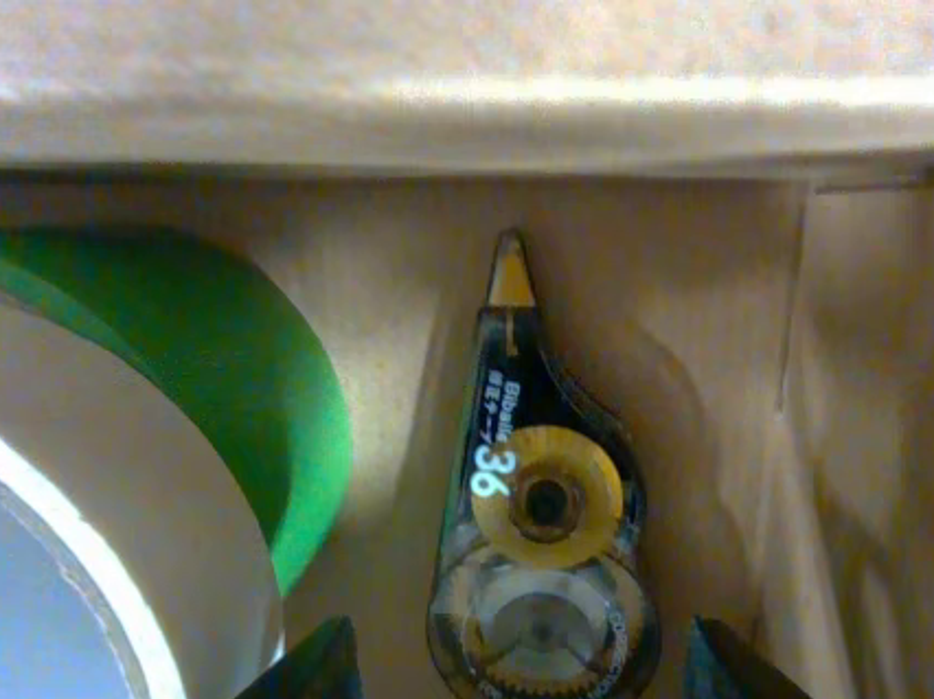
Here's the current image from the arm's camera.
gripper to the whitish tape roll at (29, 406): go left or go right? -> left
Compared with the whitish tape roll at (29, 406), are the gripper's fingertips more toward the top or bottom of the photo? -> bottom
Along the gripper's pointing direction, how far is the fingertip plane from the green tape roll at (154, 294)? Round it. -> 4 centimeters
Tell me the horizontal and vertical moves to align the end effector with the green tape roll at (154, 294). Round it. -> 6 centimeters left; 4 centimeters up
